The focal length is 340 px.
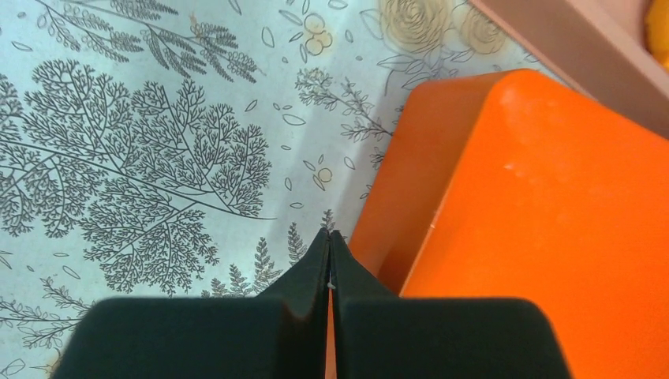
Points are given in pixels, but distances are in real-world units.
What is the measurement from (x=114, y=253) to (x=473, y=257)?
16.1 cm

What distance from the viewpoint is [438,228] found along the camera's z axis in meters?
0.116

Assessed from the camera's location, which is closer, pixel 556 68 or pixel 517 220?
pixel 517 220

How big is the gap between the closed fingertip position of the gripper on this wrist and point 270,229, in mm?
42

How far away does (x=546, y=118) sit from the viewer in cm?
11.6

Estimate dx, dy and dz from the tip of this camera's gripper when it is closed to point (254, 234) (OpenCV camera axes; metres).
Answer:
(-0.040, 0.003, 0.026)

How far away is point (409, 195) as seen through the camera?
5.46 inches

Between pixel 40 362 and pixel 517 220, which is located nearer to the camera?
pixel 517 220

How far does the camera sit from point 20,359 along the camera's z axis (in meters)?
0.164

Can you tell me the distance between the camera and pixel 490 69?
7.14 inches

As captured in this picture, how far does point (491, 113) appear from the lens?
0.367ft

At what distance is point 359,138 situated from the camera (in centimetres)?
17.5

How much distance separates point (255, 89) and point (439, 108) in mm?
84

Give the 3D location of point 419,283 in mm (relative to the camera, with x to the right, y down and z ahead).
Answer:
(29, 32, 119)

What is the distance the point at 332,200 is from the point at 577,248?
10.9cm

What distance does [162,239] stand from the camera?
0.543 ft

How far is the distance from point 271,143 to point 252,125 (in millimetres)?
12

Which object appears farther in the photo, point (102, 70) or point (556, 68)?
point (556, 68)

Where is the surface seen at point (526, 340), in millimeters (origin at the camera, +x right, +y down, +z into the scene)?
(18, 14, 31)

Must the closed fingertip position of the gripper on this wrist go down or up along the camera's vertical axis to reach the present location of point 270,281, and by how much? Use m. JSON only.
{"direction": "down", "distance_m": 0.029}

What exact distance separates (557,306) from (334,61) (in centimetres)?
14.4

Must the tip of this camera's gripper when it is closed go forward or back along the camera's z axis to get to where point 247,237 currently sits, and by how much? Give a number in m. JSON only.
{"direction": "forward", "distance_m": 0.025}

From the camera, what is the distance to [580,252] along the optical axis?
0.429ft

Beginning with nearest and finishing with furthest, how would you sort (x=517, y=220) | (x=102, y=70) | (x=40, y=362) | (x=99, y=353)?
1. (x=99, y=353)
2. (x=517, y=220)
3. (x=102, y=70)
4. (x=40, y=362)

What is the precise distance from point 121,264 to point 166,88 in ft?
0.287

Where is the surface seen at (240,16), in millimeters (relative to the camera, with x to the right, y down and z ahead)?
(-43, -79, 150)

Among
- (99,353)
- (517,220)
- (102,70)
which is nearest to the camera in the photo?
(99,353)
